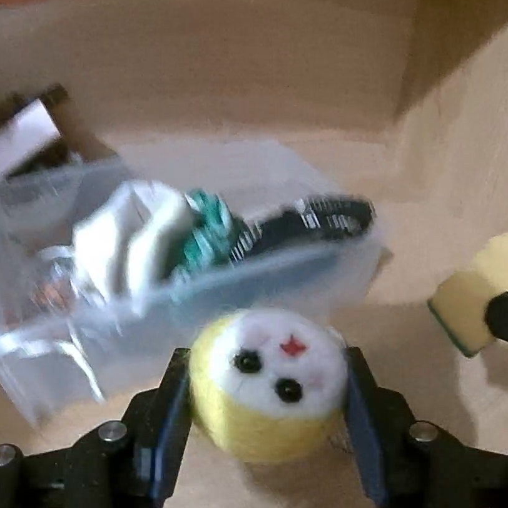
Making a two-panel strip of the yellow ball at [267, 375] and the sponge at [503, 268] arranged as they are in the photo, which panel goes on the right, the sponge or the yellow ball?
The sponge.
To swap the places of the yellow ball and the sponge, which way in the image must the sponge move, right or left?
Left.
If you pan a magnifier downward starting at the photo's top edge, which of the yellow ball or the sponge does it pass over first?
The sponge.
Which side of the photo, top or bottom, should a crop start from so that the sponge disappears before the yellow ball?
Top.
